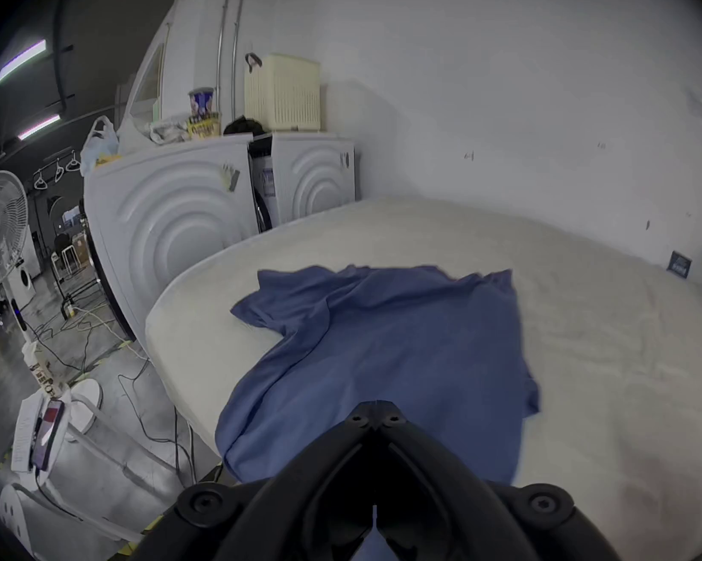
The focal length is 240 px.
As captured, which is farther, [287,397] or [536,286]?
[536,286]

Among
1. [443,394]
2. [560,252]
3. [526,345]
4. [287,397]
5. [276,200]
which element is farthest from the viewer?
[276,200]

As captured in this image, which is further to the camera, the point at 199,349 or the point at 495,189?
the point at 495,189

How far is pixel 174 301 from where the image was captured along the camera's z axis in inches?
16.58

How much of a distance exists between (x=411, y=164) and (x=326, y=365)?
1225mm

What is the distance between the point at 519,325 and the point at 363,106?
141.3 centimetres

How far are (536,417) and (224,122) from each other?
1980 mm

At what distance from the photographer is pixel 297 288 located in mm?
379

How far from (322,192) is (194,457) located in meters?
1.174

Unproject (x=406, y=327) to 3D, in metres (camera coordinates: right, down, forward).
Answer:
(0.070, 0.059, 0.299)

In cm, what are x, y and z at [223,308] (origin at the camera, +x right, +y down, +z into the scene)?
(-22.1, 4.5, 38.4)

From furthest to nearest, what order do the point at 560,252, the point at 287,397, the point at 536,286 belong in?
the point at 560,252 → the point at 536,286 → the point at 287,397

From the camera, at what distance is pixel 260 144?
81.1 cm

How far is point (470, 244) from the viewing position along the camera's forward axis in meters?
0.549

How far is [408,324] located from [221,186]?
0.725 m

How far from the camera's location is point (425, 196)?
1216mm

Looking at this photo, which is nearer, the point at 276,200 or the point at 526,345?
the point at 526,345

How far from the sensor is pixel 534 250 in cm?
52.6

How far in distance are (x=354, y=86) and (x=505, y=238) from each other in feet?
4.089

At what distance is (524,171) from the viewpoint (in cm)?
85.8

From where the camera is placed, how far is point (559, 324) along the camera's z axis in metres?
0.277

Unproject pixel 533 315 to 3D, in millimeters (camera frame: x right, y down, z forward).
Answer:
(281, 51, 304)

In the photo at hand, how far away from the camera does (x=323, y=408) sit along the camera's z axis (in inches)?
8.35
